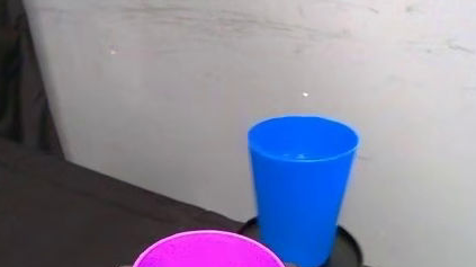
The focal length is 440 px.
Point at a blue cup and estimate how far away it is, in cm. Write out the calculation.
Position in the image: (302, 186)
Edge pixels: (254, 192), (344, 192)
Apparent size = 344 - 254 = 90 px
True size ≈ 5.0 cm
Distance = focal length × true size / apparent size = 440 × 5.0 / 90 = 24.4 cm
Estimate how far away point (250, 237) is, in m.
0.30
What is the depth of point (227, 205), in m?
0.89
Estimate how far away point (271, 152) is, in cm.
28.1
